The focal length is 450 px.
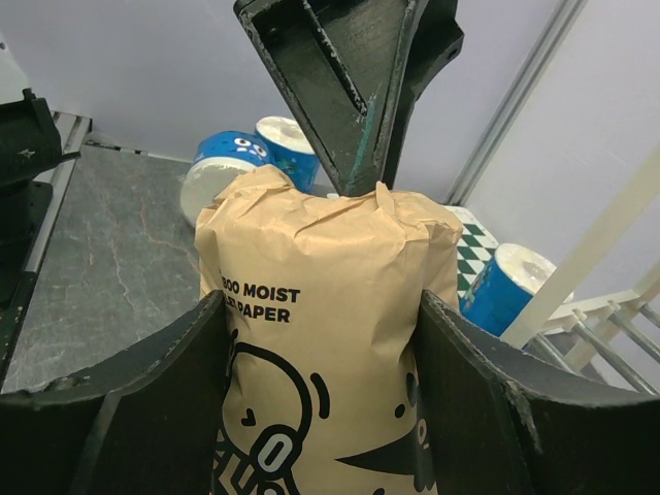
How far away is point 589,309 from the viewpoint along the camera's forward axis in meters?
0.34

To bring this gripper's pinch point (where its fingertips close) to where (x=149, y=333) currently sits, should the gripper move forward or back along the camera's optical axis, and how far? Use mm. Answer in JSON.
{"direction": "forward", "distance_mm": 274}

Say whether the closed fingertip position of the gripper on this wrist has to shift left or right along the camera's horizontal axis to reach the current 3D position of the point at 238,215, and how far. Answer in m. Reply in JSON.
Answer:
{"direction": "left", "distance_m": 0.024}

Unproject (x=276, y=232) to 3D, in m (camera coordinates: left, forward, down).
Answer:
(0.014, 0.119, -0.004)

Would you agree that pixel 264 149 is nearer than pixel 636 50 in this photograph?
Yes

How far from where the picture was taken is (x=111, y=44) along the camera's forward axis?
638 mm

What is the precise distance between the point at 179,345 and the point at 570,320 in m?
0.32

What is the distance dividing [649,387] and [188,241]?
47.3 centimetres

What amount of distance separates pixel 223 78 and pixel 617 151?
0.62 meters

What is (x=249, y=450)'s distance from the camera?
0.407 ft

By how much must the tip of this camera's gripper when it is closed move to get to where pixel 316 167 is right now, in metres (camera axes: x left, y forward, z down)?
(0.019, 0.515, -0.137)

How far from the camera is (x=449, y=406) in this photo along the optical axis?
0.350 ft

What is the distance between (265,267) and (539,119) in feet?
2.74

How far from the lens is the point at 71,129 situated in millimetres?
654

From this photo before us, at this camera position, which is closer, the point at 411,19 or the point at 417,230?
the point at 417,230

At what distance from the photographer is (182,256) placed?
1.717 ft

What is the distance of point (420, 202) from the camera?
0.14m

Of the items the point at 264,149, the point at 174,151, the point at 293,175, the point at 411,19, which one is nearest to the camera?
the point at 411,19

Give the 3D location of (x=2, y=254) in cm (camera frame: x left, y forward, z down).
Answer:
(31.6, 42.4, 0.6)

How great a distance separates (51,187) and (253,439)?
530 millimetres

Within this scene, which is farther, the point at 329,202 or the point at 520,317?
the point at 520,317

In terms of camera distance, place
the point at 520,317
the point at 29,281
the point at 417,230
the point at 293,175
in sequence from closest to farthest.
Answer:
the point at 417,230
the point at 520,317
the point at 29,281
the point at 293,175

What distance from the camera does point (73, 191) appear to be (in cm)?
54.7

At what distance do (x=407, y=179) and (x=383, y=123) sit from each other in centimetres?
79.0

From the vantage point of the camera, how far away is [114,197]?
56.6 centimetres

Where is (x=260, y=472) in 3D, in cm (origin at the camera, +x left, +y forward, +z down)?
(2.0, 12.4, 6.3)

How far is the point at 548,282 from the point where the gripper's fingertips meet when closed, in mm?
196
